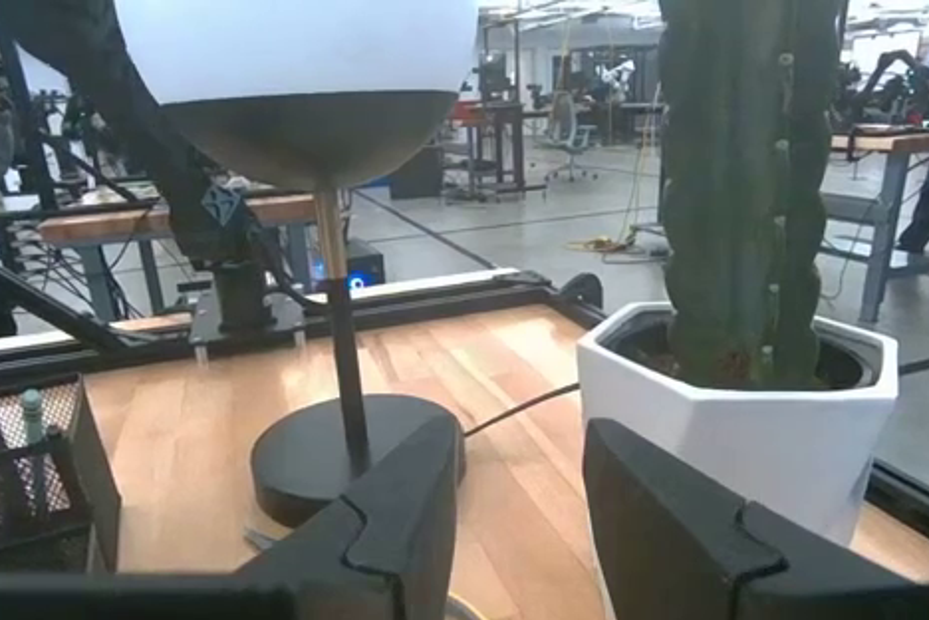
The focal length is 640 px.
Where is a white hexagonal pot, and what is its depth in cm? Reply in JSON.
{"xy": [783, 446], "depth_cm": 25.1}
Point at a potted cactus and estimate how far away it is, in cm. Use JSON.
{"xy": [747, 48], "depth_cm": 24.1}
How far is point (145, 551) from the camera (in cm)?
40.2
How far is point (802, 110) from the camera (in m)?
0.245
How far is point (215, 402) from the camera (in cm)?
60.9
